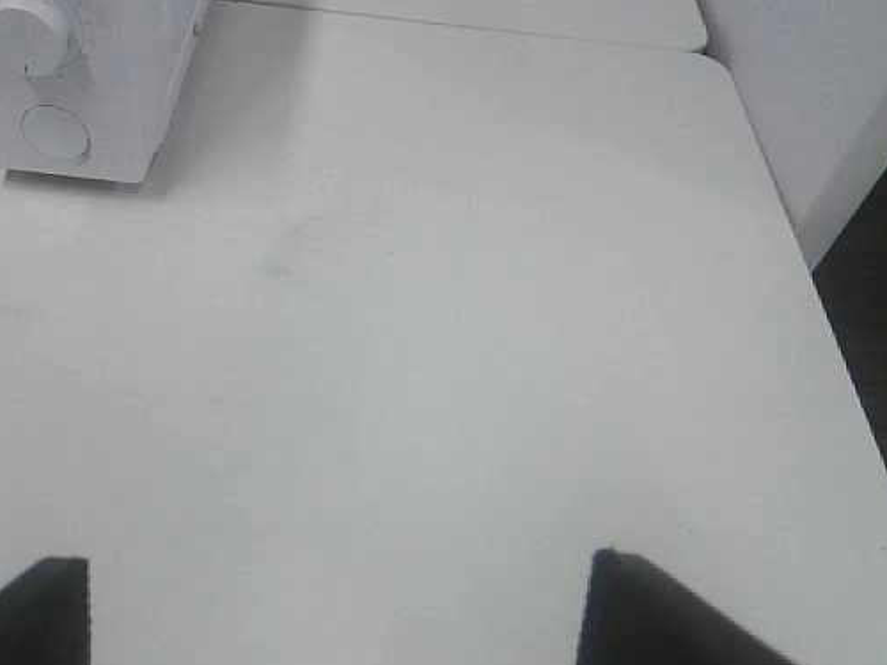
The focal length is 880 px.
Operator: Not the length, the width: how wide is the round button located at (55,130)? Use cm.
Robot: Approx. 4 cm
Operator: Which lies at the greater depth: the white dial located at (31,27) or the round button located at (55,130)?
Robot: The round button
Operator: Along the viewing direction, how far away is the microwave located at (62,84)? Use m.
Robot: Approx. 0.46 m
